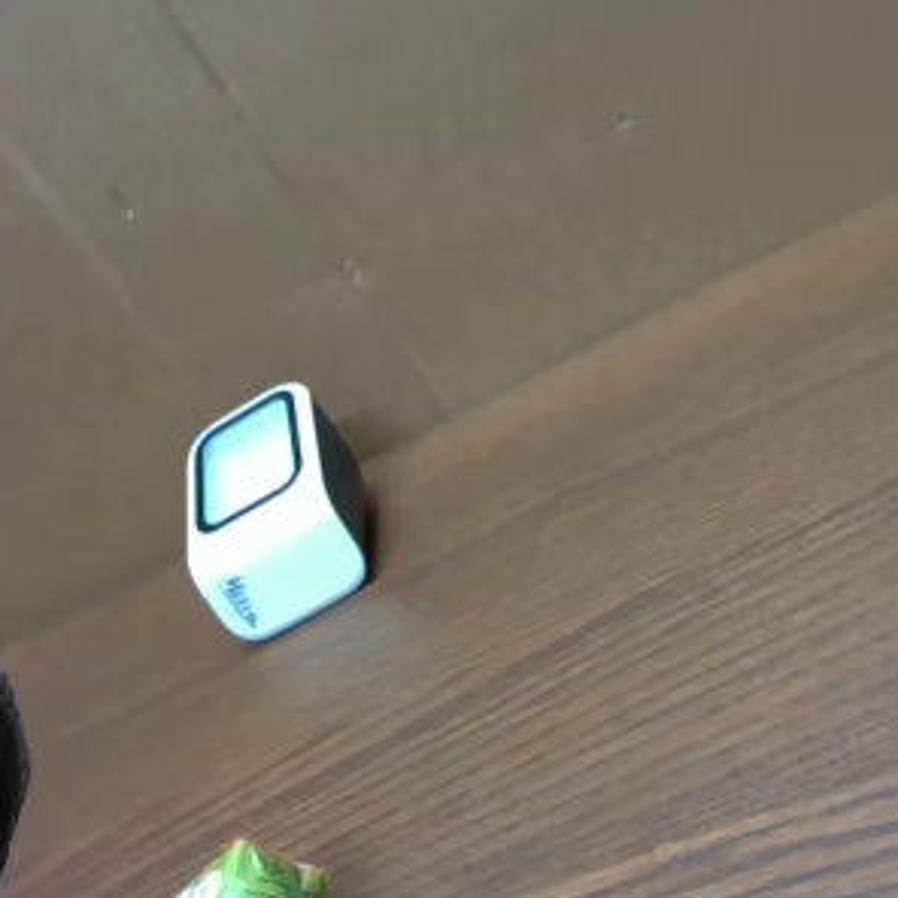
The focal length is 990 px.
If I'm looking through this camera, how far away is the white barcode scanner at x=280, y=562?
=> The depth is 52.9 cm.
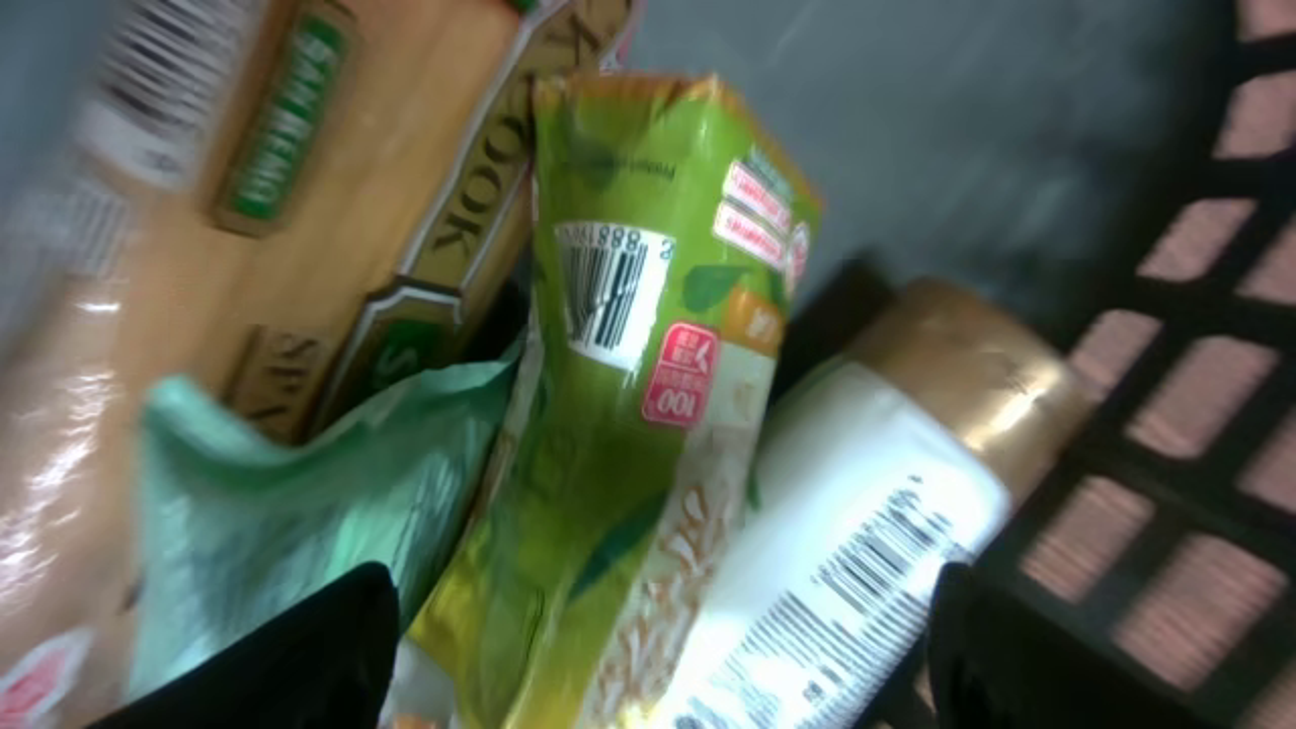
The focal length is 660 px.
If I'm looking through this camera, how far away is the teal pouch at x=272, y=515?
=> The depth is 9.8 cm.
